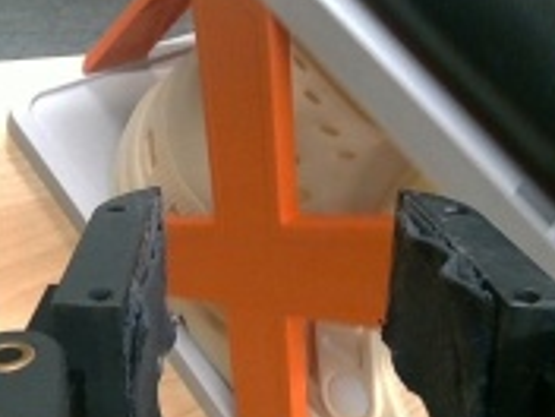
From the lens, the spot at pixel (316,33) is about 169 mm away.
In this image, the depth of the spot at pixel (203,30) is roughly 203 mm.
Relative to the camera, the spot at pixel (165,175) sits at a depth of 273 mm.
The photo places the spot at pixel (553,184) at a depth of 151 mm.
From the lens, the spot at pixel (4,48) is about 1199 mm away.
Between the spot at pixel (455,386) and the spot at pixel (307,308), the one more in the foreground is the spot at pixel (455,386).
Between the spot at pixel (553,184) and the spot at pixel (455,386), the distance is 77 mm.
